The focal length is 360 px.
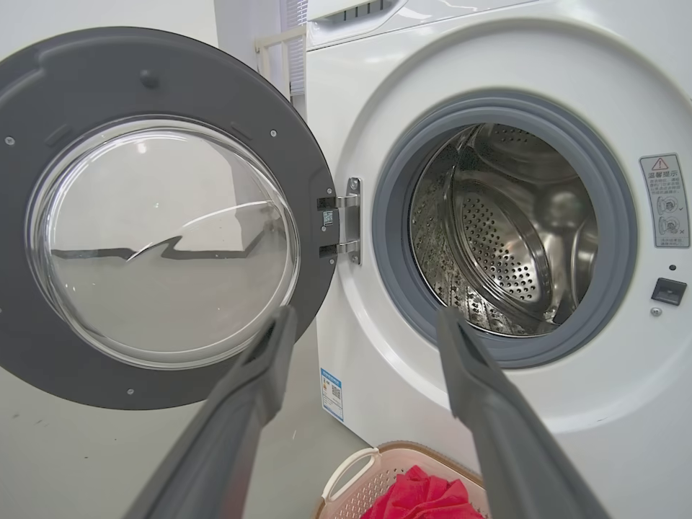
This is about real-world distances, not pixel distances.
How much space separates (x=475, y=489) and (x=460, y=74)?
1.714 feet

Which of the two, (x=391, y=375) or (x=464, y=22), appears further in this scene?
(x=391, y=375)

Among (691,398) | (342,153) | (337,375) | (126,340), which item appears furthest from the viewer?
(337,375)

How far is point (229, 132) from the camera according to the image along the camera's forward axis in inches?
16.25

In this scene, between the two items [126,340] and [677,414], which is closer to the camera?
[677,414]

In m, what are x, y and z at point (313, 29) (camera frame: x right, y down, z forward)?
(-0.047, -0.324, 0.491)

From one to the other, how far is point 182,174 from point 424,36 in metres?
0.305

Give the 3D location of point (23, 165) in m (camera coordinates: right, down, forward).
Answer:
(-0.302, -0.088, 0.325)

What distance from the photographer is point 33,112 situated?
318mm

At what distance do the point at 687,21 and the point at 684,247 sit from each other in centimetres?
17.5

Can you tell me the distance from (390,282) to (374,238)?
0.071 m

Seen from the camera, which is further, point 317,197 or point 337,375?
point 337,375

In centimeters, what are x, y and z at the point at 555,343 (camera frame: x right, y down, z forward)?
(23.2, 9.3, 38.8)

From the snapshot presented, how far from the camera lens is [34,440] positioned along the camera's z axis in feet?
2.362

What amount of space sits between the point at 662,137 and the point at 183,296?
0.502m

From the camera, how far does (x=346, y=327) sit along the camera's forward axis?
0.628m

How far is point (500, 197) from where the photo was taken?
0.702 meters

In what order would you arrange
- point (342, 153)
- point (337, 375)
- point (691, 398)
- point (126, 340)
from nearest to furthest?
point (691, 398) → point (126, 340) → point (342, 153) → point (337, 375)

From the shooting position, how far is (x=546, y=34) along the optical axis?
310 millimetres

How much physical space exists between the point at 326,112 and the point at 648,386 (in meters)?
0.502

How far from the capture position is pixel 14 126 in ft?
1.029

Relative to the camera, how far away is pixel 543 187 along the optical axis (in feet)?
2.153

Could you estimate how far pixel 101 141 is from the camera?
0.350 metres
